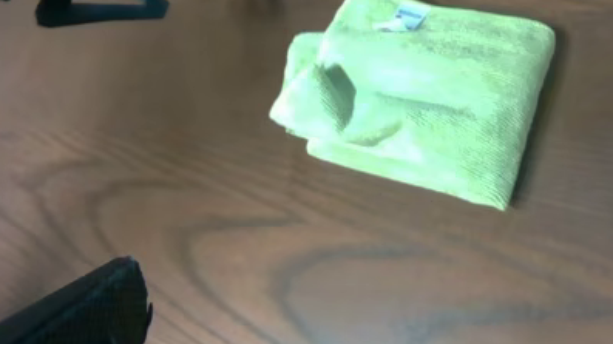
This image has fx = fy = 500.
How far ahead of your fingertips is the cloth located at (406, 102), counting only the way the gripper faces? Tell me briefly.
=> Roughly 193 mm.
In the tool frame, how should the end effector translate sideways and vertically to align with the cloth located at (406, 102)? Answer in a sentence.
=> Go 16 mm to the right and 47 mm down.
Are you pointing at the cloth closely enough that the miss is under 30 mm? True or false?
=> false
